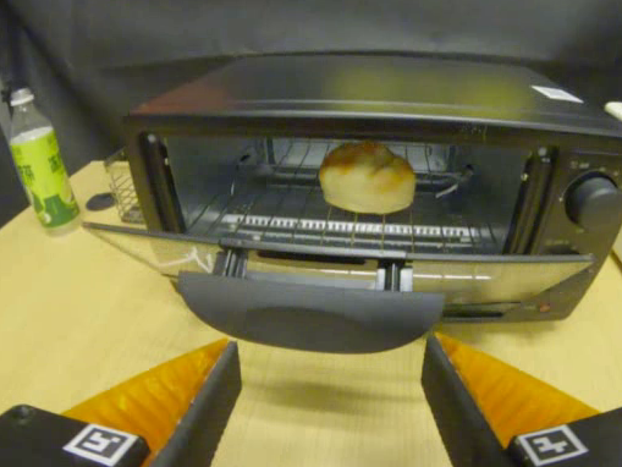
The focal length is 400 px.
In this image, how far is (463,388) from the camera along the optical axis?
4.18 inches

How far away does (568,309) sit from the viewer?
256 mm

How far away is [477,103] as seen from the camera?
8.38 inches

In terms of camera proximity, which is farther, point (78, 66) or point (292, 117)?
point (78, 66)

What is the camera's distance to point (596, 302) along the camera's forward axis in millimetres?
300

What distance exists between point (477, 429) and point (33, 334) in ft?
1.191

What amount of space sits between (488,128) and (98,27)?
0.658 m

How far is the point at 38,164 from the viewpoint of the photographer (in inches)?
14.91

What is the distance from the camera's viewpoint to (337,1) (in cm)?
48.5

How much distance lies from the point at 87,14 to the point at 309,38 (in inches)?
15.94

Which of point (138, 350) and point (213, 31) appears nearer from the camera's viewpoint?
point (138, 350)

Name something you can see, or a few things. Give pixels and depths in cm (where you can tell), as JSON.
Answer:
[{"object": "wire rack", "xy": [337, 216]}, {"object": "wooden table", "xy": [32, 331], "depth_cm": 29.3}, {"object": "toaster oven", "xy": [374, 185]}]

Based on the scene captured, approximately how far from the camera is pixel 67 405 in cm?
23.2

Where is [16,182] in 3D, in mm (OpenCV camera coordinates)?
(-636, -106, 683)

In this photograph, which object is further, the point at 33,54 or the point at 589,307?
the point at 33,54

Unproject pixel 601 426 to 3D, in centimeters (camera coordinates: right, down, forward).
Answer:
(6.7, 5.5, 6.5)

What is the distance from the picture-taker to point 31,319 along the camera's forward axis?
307mm

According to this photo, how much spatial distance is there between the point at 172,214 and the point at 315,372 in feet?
0.537
